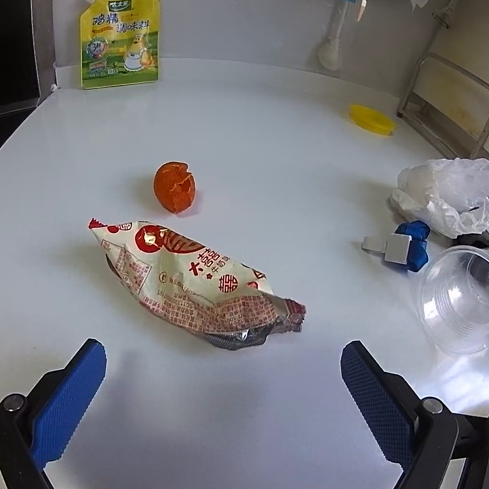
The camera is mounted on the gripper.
the snack wrapper located at (188, 283) width across = 4.3 centimetres
the snack wrapper located at (188, 283) actual length = 11.0 centimetres
the yellow pouch distance to camera = 32.0 centimetres
the snack wrapper located at (188, 283) depth = 14.2 centimetres
